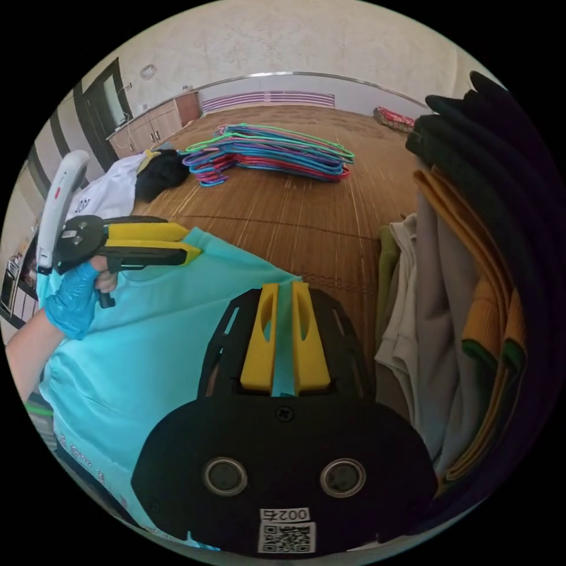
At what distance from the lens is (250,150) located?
31.3 cm

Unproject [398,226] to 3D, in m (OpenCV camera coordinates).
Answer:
(0.173, -0.092, 0.207)

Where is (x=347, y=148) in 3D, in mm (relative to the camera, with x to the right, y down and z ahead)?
(248, -543, 491)

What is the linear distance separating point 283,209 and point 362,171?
1.084 feet

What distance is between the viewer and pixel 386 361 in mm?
155

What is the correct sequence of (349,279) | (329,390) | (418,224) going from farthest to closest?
(349,279)
(418,224)
(329,390)

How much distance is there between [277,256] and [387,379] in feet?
0.760

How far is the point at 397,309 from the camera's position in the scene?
17.1 cm

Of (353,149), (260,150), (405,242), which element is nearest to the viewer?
(405,242)

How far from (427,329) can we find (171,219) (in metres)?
0.482

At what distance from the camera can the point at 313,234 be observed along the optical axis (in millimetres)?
286

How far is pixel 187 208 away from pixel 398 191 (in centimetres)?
57.7

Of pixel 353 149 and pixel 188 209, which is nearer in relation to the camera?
pixel 188 209

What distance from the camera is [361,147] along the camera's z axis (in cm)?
51.4

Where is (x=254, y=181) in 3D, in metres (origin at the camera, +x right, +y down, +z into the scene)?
(-0.076, -0.260, 0.361)

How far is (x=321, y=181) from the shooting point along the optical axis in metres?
0.365

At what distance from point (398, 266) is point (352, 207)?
193mm

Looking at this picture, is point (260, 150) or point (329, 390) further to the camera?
point (260, 150)

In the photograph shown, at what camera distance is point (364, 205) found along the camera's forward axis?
330mm

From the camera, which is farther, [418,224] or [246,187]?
[246,187]

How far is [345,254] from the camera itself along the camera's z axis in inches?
10.58

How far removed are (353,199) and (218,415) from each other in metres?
0.425

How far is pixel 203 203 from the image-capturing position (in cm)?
32.7
